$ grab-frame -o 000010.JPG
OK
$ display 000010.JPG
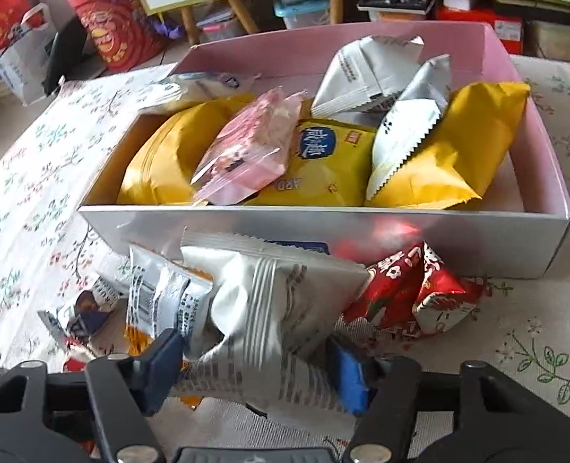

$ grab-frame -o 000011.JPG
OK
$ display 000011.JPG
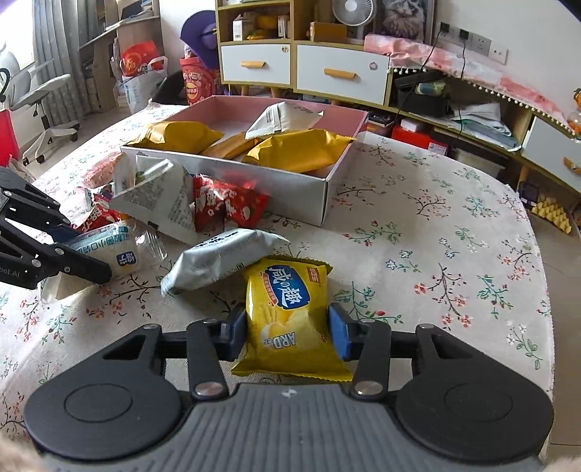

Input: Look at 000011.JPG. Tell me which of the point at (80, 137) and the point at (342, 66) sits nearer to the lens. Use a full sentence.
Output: Depth-wise, of the point at (80, 137) and the point at (342, 66), the nearer is the point at (342, 66).
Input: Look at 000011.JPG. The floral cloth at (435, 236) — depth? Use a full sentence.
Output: Along the camera's viewing axis, the floral cloth at (435, 236) is 22.3 centimetres out.
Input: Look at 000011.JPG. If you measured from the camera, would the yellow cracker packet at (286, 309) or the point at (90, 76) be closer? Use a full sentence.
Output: Of the yellow cracker packet at (286, 309) and the point at (90, 76), the shallower in depth is the yellow cracker packet at (286, 309).
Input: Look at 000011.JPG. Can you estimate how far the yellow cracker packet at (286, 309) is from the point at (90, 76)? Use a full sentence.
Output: The point at (90, 76) and the yellow cracker packet at (286, 309) are 267.6 centimetres apart.
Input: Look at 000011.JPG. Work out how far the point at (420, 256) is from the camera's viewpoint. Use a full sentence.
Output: Relative to the camera, the point at (420, 256) sits at a depth of 20.7 centimetres.
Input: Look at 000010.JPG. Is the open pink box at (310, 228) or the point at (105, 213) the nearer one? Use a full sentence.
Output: Of the point at (105, 213) and the open pink box at (310, 228), the one nearer the lens is the open pink box at (310, 228).
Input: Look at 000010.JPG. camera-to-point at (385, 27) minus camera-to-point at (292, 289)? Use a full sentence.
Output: Compared with the point at (292, 289), the point at (385, 27) is farther from the lens by 15.1 centimetres.
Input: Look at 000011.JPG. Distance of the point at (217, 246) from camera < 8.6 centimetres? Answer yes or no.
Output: no
